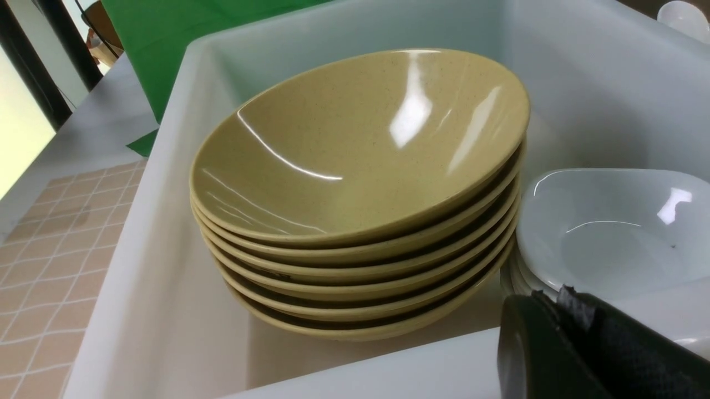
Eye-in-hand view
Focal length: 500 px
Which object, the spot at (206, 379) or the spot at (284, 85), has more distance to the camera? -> the spot at (284, 85)
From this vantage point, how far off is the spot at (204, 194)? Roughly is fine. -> around 31 centimeters
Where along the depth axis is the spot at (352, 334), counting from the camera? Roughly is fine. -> around 26 centimeters
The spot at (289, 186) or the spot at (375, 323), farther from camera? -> the spot at (289, 186)
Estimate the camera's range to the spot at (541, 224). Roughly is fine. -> around 31 centimeters
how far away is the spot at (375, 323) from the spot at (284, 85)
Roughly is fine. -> around 22 centimeters
